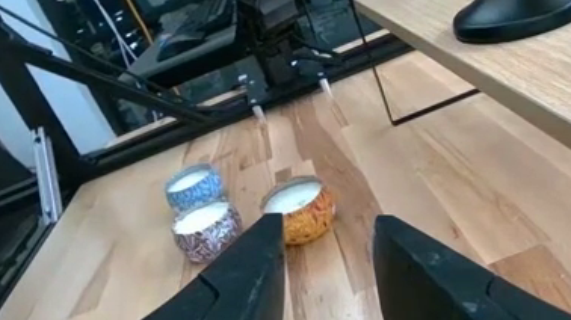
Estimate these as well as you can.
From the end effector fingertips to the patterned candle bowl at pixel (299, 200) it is 30 cm.
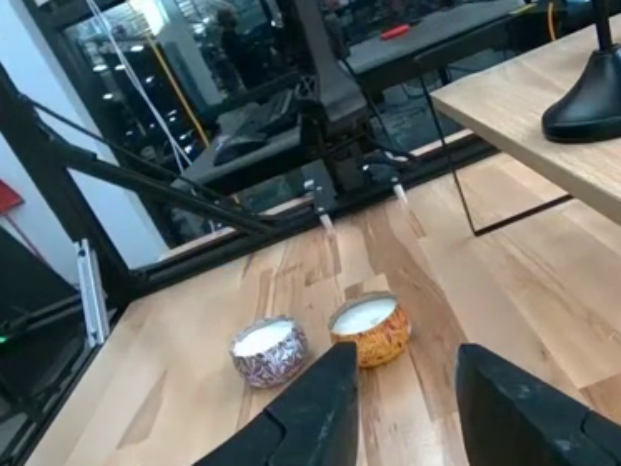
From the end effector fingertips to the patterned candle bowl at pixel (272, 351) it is 33 cm.
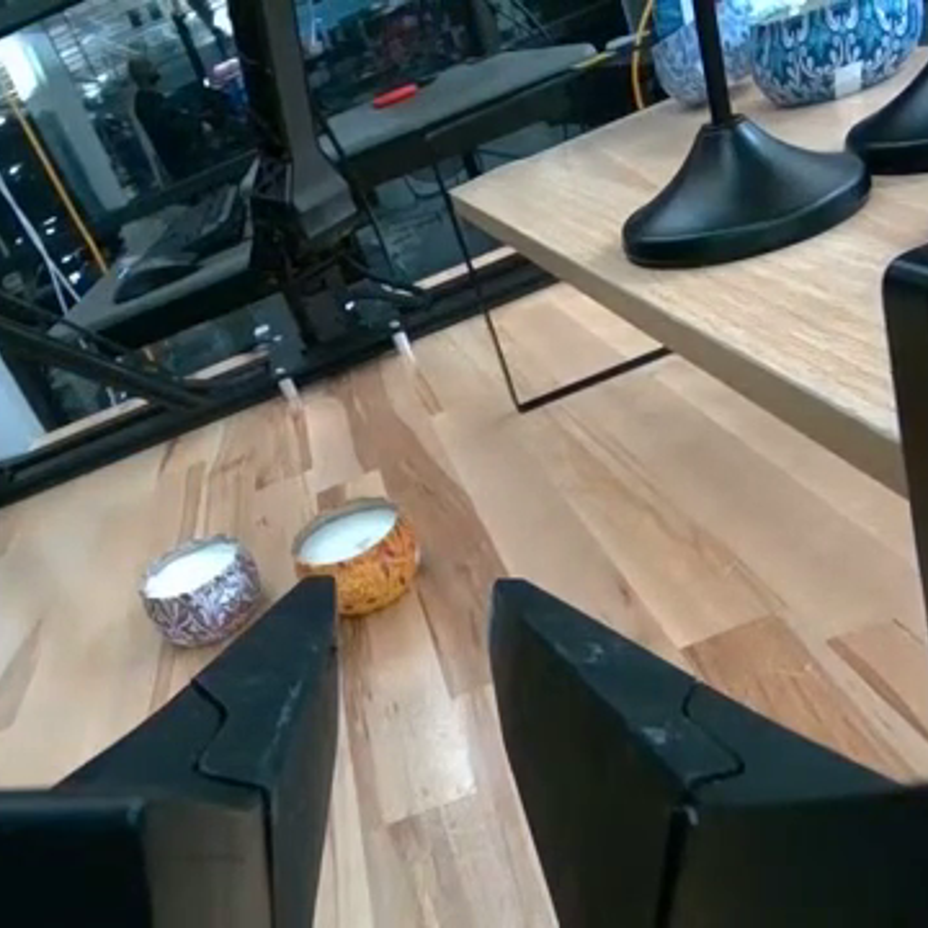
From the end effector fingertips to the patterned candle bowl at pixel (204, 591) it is 33 cm.
